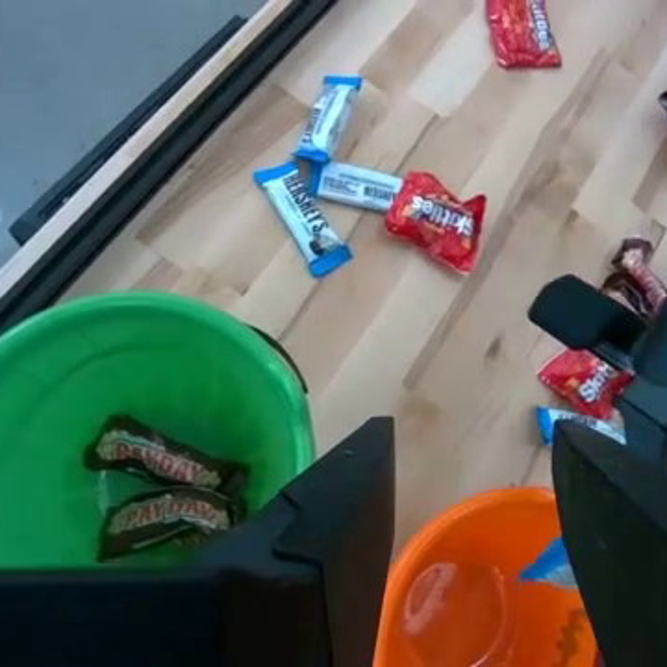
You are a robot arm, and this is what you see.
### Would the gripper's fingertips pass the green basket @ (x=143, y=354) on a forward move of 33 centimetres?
yes

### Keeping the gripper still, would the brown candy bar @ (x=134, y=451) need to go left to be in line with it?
no

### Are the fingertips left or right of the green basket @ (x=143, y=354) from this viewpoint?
right

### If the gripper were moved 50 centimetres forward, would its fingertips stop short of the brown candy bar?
no

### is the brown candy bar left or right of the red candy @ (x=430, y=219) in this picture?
left

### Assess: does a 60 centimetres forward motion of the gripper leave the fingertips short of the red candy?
no

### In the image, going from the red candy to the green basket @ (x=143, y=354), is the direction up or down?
down

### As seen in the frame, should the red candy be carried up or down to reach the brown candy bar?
down

